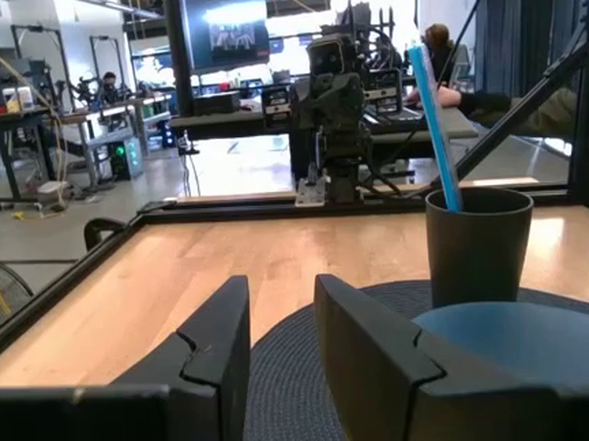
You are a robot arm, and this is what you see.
<question>How far to the left or right of where the gripper is pointing is the cup?</question>
<answer>165 millimeters to the right.</answer>
<question>In the direction the gripper is pointing, how far off is the cup?</question>
<answer>~201 millimeters.</answer>
